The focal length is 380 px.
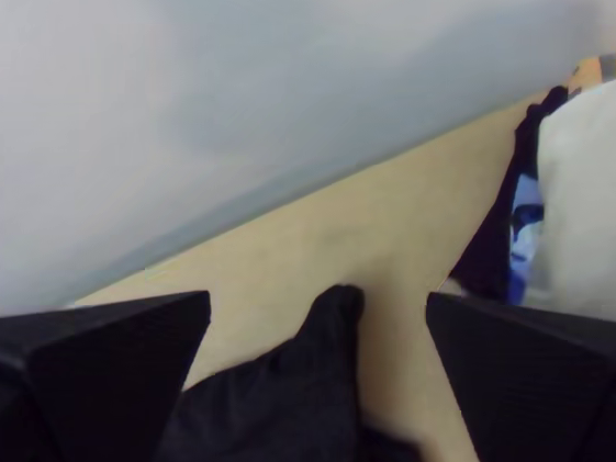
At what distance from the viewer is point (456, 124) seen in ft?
1.11

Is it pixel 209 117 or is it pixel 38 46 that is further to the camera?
pixel 209 117

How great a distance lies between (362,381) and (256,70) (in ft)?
0.68

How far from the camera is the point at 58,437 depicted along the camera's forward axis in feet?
0.15

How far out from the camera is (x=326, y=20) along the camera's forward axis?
218mm

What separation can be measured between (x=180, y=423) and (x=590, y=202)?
0.805 feet

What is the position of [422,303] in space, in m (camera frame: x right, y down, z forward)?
(0.066, 0.043, 0.211)

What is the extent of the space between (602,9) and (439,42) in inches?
8.93

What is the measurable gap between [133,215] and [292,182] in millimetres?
144

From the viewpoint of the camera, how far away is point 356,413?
0.19 meters

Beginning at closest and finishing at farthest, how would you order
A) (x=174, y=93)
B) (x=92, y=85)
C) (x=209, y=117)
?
(x=92, y=85), (x=174, y=93), (x=209, y=117)

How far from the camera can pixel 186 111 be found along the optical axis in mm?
242

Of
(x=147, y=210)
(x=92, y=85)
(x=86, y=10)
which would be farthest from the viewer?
(x=147, y=210)

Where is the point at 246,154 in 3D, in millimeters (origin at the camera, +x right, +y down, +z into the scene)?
(-49, -60, 291)

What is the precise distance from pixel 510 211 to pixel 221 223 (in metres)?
0.25

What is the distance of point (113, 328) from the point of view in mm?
63

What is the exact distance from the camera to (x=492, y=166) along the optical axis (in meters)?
0.23

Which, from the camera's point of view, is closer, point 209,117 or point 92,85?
point 92,85

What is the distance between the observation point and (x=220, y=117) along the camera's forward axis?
0.841 ft

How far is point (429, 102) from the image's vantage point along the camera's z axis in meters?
0.30

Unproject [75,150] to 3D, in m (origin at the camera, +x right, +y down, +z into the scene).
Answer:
(-0.170, -0.055, 0.232)

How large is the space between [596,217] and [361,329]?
6.07 inches

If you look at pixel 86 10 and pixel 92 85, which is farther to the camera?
pixel 92 85
